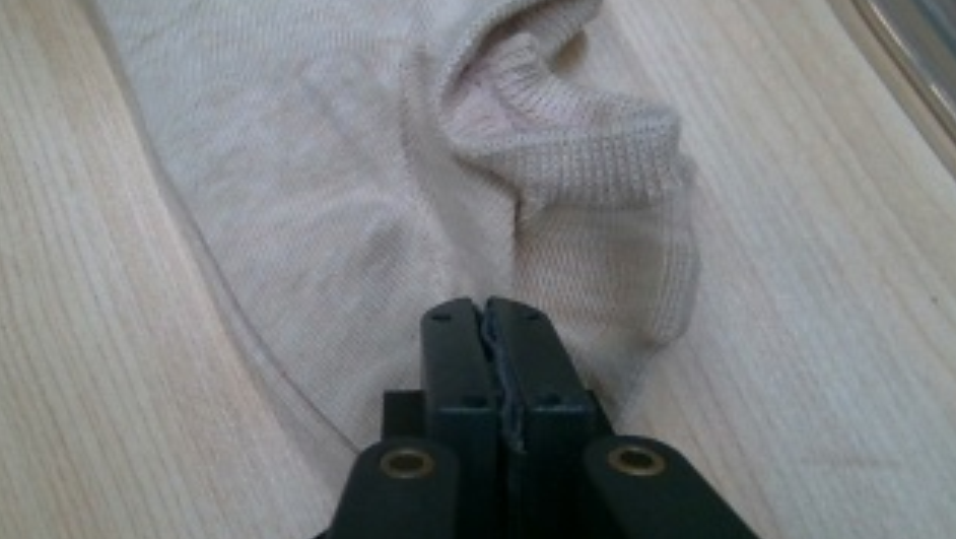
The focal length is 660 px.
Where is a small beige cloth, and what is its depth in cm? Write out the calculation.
Pixel: (403, 175)
Edge pixels: (181, 199), (678, 129)
Size in the image = sqrt((678 - 181)**2 + (199 - 129)**2) = 502 px
True size ~ 8.8 cm
Distance = focal length * true size / size in the image = 660 * 8.8 / 502 = 11.6 cm
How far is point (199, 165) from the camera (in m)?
0.127
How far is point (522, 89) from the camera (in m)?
0.105
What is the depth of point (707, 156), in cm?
12.1
